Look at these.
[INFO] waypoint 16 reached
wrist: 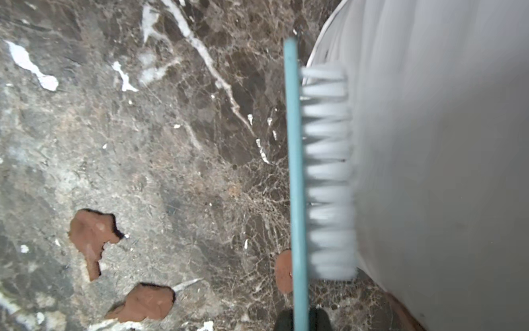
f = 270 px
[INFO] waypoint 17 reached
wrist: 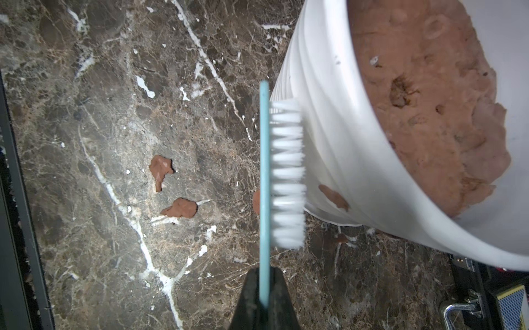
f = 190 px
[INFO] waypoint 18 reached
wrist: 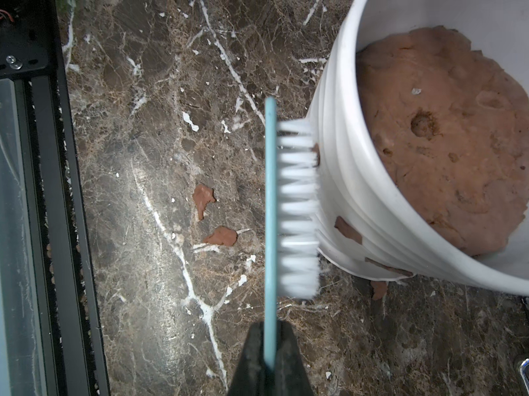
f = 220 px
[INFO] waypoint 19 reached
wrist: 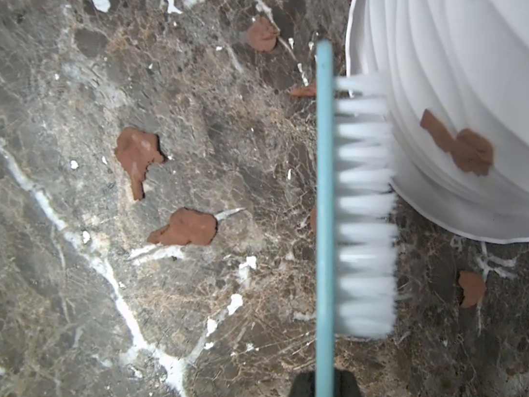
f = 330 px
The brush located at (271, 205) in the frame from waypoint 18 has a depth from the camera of 8.0 cm.
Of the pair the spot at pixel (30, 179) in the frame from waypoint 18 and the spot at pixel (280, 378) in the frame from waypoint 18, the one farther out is the spot at pixel (30, 179) in the frame from waypoint 18.
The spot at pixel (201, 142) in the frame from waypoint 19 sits 21.3 cm from the camera.
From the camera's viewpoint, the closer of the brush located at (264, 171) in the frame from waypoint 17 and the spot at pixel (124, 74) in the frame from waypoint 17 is the brush located at (264, 171) in the frame from waypoint 17.
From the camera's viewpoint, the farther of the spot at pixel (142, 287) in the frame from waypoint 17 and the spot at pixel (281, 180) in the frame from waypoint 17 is the spot at pixel (142, 287) in the frame from waypoint 17.
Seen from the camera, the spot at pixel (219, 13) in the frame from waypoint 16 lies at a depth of 17.7 cm.
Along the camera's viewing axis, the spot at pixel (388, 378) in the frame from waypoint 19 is 21.0 cm out.
